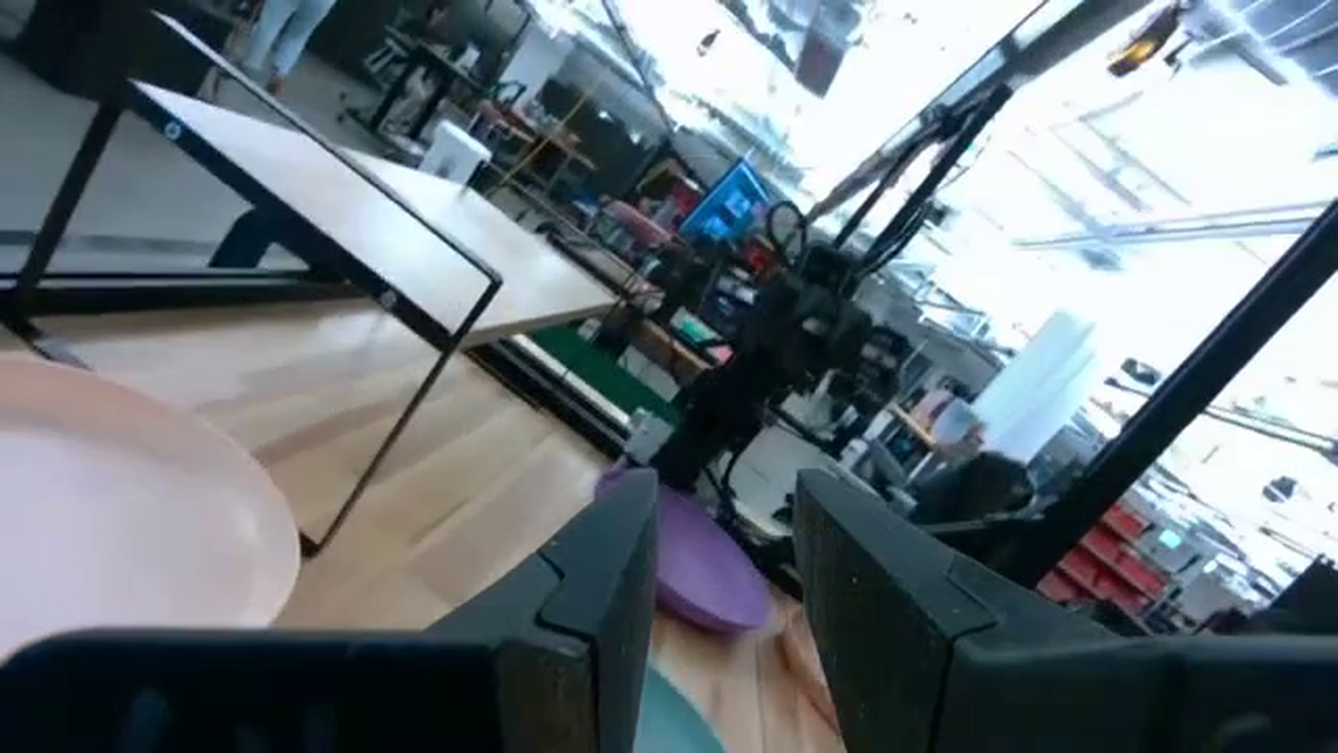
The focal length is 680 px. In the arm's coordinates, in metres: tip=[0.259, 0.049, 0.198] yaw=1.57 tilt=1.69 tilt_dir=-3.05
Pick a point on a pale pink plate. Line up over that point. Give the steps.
Pale pink plate: pixel (147, 515)
Spot straight below the gripper: below the picture
Gap right in the picture ≈ -0.155 m
Gap up in the picture ≈ 0.182 m
Picture right, in the arm's axes = (cos(yaw), sin(yaw)) = (cos(1.57), sin(1.57)) = (0.001, 1.000)
Picture up, in the arm's axes = (-sin(yaw), cos(yaw)) = (-1.000, 0.001)
Move = gap right × picture right + gap up × picture up = -0.155 × (0.001, 1.000) + 0.182 × (-1.000, 0.001) = (-0.182, -0.155) m
Goal = tip + move = (0.259, 0.049) + (-0.182, -0.155) = (0.077, -0.106) m
Distance to move = √((-0.182)² + (-0.155)²) = 0.239 m
Lined up before moving (within 0.02 m)? 0.239 ≥ 0.02, so no
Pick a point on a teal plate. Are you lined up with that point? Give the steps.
Teal plate: pixel (672, 714)
Spot straight below the gripper: below the picture
Gap right in the picture ≈ 0.135 m
Gap up in the picture ≈ 0.266 m
Picture right, in the arm's axes = (cos(yaw), sin(yaw)) = (cos(1.57), sin(1.57)) = (0.001, 1.000)
Picture up, in the arm's axes = (-sin(yaw), cos(yaw)) = (-1.000, 0.001)
Move = gap right × picture right + gap up × picture up = 0.135 × (0.001, 1.000) + 0.266 × (-1.000, 0.001) = (-0.266, 0.135) m
Goal = tip + move = (0.259, 0.049) + (-0.266, 0.135) = (-0.007, 0.184) m
Distance to move = √((-0.266)² + 0.135²) = 0.298 m
Lined up (within 0.02 m)? 0.298 ≥ 0.02, so no
